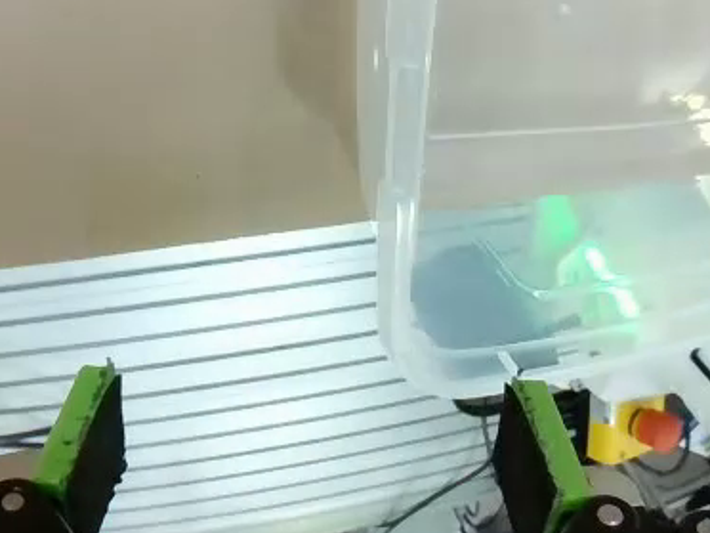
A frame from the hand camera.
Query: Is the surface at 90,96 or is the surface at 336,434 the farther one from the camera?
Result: surface at 336,434
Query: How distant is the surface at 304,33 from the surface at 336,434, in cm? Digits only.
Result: 43.9
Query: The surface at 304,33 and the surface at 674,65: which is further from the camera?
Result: surface at 674,65
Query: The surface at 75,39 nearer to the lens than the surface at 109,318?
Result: Yes
